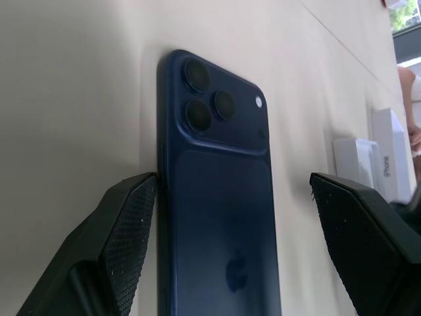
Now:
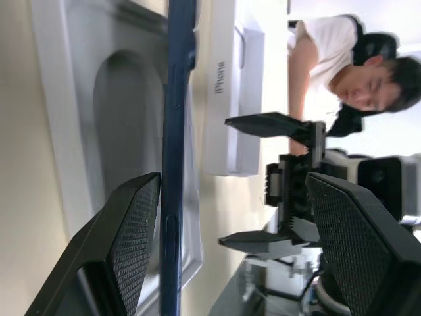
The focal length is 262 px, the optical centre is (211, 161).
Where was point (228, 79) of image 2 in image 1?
[393, 167]
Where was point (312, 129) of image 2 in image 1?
out of view
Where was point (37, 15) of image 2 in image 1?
[343, 149]
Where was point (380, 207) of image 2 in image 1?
on the gripper
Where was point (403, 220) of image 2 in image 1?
out of view
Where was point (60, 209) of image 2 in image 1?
hidden
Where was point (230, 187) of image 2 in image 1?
hidden
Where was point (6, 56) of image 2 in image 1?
[338, 166]
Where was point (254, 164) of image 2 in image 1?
hidden
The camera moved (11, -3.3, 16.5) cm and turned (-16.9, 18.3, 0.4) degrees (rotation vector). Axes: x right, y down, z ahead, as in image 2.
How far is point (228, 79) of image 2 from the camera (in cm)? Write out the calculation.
Same point in image 1: (393, 167)
Lens distortion: small
With the camera's turn undone = (393, 167) rotated by (16.9, -18.3, -0.4) degrees = (292, 91)
Parallax in x = 292 - 228 = 64 px
Pixels from centre = 292 - 211 = 81 px
Depth = (focal length * move right - pixels from centre * move ahead) / parallax = (262 * 11 - 81 * 16.5) / 64 = (2882 - 1336.5) / 64 = 1545.5 / 64 = 24.1 cm
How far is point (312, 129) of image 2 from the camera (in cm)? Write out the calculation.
Same point in image 1: out of view, so can't triangulate
Depth by eye ≈ 19.3 cm
